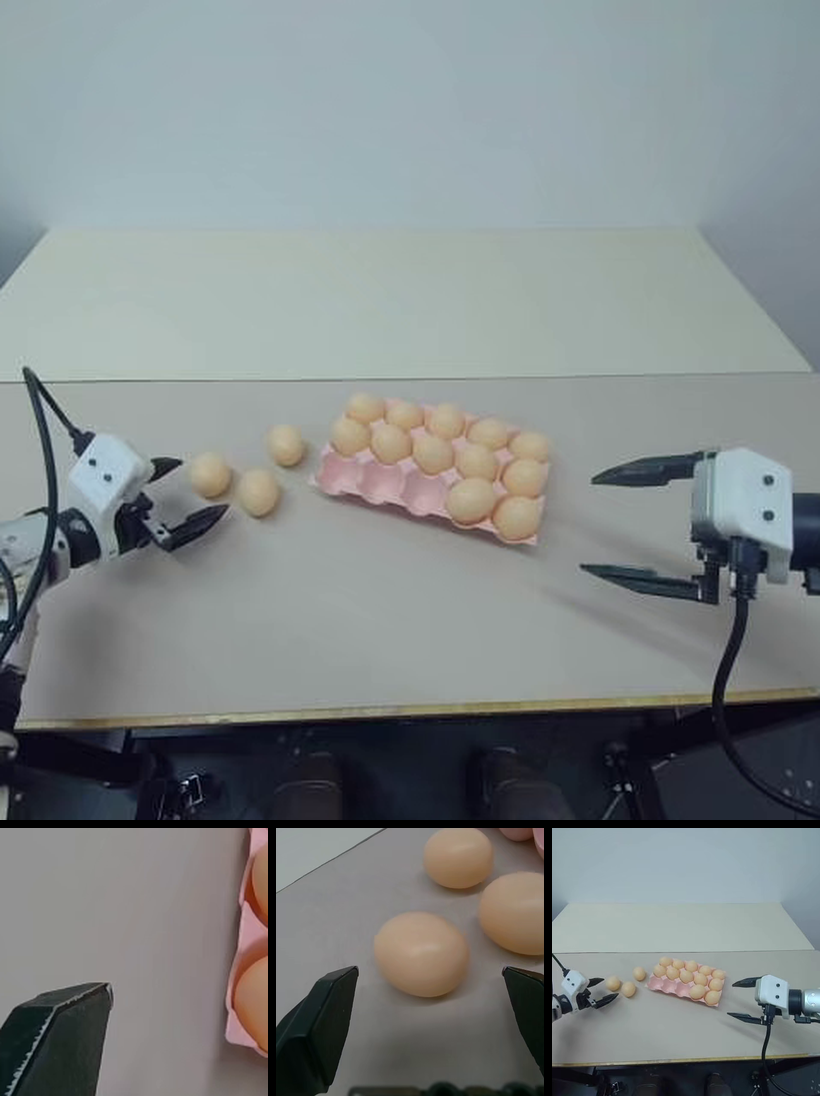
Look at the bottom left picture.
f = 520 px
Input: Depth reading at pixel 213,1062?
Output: 20cm.
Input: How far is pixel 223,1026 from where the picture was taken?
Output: 21cm.
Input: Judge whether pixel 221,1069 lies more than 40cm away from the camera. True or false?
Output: False.
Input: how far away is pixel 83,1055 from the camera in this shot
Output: 9cm.
